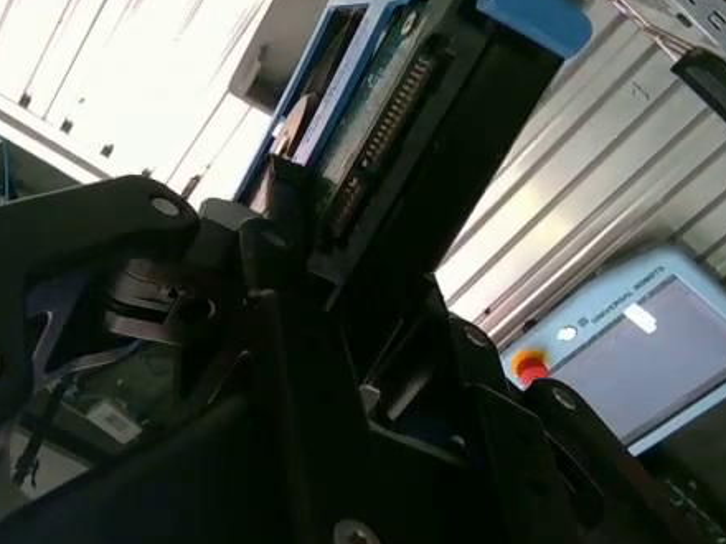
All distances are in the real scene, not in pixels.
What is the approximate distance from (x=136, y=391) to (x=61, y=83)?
1422 millimetres

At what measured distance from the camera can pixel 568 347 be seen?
66.7cm

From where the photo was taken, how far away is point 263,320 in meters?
0.092

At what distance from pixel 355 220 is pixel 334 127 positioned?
43 mm

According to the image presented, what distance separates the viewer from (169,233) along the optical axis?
0.103m

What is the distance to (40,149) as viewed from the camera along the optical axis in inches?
22.17

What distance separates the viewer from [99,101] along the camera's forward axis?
54.5 cm

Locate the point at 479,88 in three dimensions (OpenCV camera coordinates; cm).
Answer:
(1.9, -3.1, 11.2)

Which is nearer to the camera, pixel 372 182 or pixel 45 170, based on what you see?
pixel 372 182

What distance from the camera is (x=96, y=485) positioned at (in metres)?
0.063

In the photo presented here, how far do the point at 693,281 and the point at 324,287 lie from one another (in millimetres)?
603

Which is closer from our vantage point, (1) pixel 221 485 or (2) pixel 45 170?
(1) pixel 221 485

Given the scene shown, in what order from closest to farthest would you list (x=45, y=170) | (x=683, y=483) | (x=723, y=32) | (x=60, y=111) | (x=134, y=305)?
(x=134, y=305), (x=723, y=32), (x=60, y=111), (x=45, y=170), (x=683, y=483)

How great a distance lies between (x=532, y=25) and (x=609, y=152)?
0.531 meters

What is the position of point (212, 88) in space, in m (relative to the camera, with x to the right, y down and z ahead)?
(-0.128, -0.156, 0.545)

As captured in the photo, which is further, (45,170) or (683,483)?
(683,483)

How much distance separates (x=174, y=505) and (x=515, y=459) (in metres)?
0.047

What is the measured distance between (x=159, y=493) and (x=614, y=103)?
22.96 inches

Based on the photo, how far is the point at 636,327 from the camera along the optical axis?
666 millimetres

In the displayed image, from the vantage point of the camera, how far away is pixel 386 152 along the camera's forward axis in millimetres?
118

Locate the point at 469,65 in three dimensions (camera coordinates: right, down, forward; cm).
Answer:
(1.8, -3.5, 11.2)

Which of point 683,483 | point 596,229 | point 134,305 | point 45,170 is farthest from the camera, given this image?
point 683,483

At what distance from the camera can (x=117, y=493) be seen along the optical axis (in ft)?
0.209
